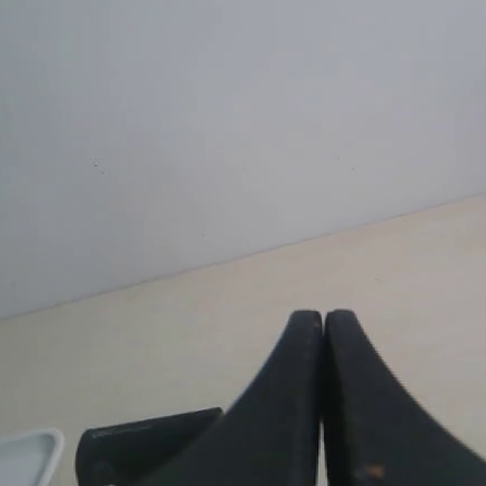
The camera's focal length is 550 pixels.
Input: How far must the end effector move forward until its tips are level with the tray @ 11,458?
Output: It's 23.9cm.
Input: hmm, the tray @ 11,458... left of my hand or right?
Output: Should be left.
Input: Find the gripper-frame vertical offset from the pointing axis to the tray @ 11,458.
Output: You'd move 27.5cm down.
